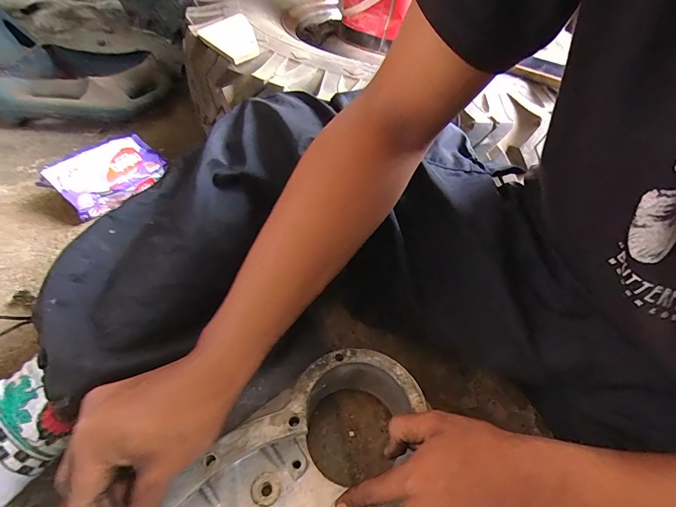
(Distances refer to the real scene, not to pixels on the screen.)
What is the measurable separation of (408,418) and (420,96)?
26.3 cm

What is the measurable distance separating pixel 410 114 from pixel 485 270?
0.551 feet

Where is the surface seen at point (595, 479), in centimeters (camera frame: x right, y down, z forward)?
(16.9, 14.8, 24.4)

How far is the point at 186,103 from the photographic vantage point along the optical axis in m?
0.792

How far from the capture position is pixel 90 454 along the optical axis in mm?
232

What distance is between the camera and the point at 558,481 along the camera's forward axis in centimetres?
25.1

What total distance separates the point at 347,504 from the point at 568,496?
17.3 cm

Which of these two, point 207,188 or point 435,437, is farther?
point 207,188

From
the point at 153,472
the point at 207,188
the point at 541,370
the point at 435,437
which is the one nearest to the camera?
the point at 153,472

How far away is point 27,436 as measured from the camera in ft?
0.963

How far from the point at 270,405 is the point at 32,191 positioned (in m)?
0.549

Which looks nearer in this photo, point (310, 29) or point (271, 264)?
point (271, 264)

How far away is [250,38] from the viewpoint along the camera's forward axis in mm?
575

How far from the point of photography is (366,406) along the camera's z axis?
1.339 ft

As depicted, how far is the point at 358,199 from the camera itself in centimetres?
28.4

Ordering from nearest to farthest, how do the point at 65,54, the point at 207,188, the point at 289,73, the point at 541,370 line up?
1. the point at 541,370
2. the point at 207,188
3. the point at 289,73
4. the point at 65,54

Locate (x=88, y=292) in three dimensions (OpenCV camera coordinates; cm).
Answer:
(-21.8, 3.4, 32.4)

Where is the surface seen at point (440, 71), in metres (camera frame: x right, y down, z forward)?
(0.080, -0.141, 0.289)

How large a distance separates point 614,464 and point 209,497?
31.3cm

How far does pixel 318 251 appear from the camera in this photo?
11.44 inches

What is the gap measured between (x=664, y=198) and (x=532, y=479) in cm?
19.9

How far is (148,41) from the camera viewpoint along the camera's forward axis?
107.6 centimetres

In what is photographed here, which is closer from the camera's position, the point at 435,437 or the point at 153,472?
the point at 153,472
